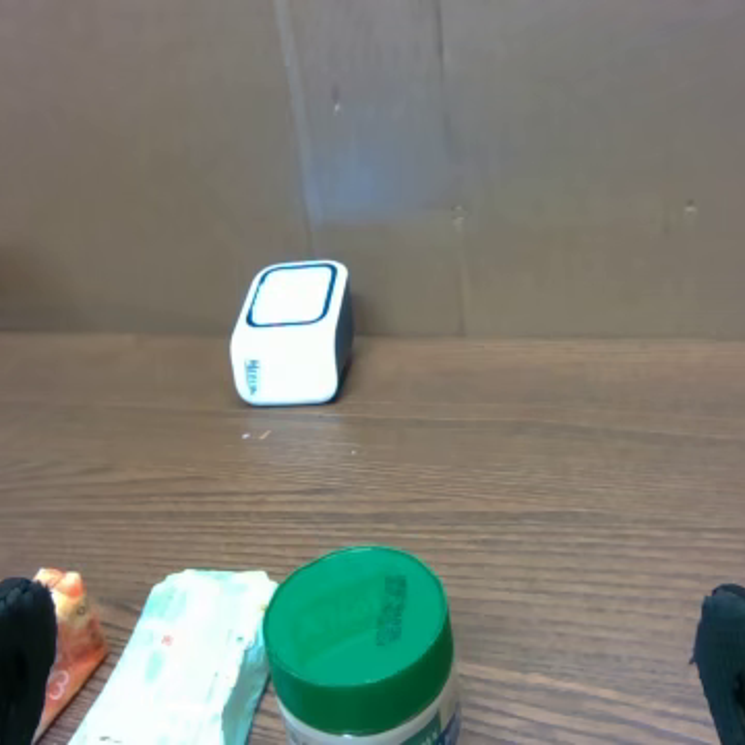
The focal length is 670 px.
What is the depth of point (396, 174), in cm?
60.6
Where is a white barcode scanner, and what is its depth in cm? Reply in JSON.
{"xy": [290, 348], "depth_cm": 54.2}
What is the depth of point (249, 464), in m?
0.489
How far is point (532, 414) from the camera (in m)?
0.504
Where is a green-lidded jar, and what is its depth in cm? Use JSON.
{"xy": [359, 634], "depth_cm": 22.6}
